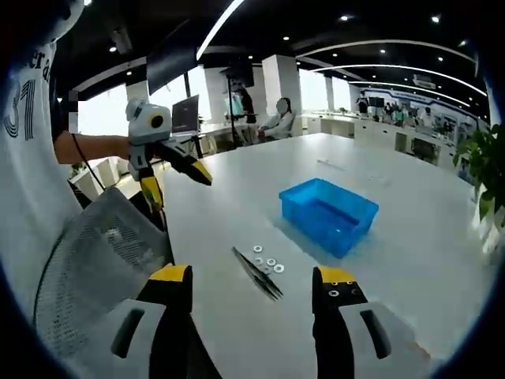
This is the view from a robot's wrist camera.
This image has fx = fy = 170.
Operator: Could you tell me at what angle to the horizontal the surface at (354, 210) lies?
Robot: 81°
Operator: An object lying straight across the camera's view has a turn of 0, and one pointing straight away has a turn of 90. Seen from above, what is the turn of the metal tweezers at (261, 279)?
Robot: 56°
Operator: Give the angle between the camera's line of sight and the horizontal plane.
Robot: 27°
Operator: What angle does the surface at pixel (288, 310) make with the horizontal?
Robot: 0°
